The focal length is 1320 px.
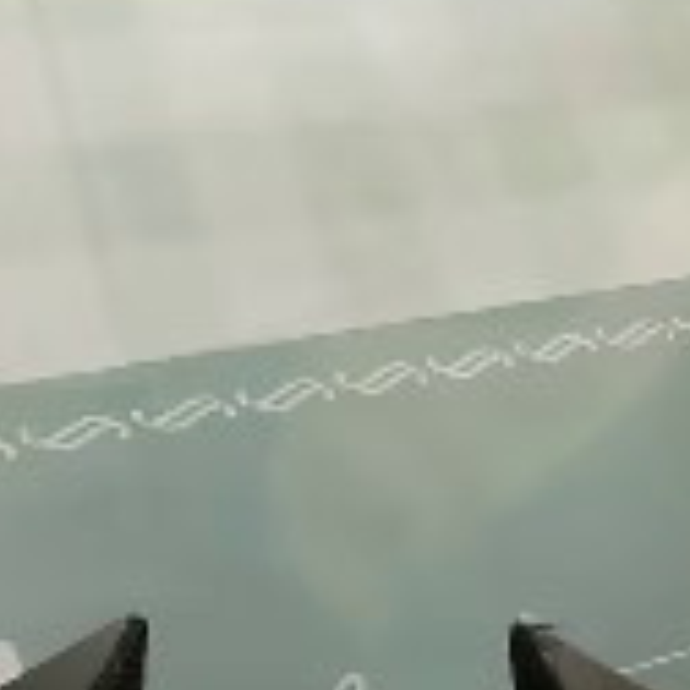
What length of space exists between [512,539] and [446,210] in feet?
0.40

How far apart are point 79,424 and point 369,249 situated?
0.399 feet

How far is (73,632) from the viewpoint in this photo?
371 millimetres

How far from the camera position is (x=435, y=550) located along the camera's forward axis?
422 millimetres

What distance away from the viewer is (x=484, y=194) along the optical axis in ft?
1.59

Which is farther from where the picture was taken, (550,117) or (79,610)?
(550,117)

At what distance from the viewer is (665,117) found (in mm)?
528

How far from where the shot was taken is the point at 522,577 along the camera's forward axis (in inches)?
16.89

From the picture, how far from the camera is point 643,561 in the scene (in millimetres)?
448

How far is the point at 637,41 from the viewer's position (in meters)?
0.54

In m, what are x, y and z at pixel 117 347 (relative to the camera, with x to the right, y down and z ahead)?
(-0.071, 0.001, 0.413)

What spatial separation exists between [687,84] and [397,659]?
272mm

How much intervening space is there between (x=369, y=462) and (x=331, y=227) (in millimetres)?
85

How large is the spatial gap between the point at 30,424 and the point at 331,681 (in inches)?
4.69

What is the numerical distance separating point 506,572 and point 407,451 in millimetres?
51

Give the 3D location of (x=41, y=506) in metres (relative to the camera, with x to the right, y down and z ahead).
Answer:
(-0.089, 0.047, 0.384)

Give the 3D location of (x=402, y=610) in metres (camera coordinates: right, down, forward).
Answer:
(0.018, 0.084, 0.409)

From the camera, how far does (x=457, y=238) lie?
47.3cm

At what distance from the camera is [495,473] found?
44.2cm
